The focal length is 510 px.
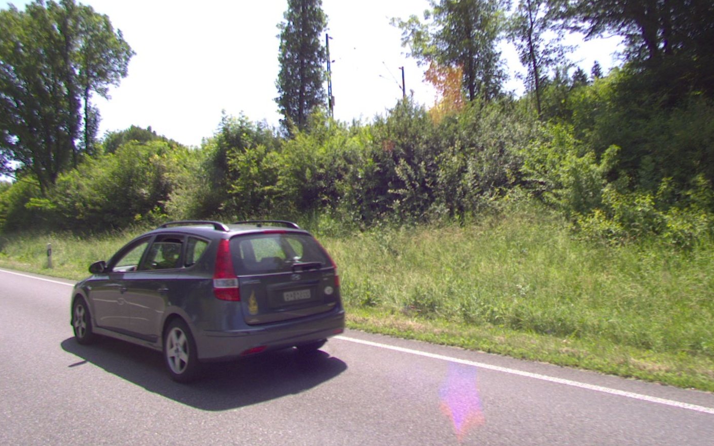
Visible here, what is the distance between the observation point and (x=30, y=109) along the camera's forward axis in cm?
4644

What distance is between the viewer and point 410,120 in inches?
697

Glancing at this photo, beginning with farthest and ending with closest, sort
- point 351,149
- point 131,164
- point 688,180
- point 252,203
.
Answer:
point 131,164 → point 252,203 → point 351,149 → point 688,180

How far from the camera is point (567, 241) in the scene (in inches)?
429

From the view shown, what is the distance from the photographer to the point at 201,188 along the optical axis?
79.2 feet

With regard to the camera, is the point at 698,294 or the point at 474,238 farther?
the point at 474,238

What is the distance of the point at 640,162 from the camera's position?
556 inches

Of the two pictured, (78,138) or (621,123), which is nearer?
(621,123)

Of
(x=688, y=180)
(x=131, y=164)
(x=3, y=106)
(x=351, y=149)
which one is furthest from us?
(x=3, y=106)

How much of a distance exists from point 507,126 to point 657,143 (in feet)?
16.2

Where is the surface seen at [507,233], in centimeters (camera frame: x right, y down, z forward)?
(374, 25, 1229)

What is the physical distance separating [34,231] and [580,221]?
1768 inches

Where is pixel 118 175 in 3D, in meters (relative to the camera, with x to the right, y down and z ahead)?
(-14.38, -2.79, 31.81)

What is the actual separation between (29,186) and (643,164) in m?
64.4

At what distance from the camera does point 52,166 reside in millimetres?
50096

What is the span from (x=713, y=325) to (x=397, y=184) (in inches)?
408

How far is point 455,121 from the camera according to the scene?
1796 centimetres

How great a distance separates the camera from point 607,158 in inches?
481

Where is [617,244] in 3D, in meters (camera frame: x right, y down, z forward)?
(5.54, 0.43, 10.44)

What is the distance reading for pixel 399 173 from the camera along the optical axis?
1620cm

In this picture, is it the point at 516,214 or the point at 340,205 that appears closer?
the point at 516,214

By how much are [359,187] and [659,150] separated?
29.9 feet

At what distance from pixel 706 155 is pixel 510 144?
20.8ft
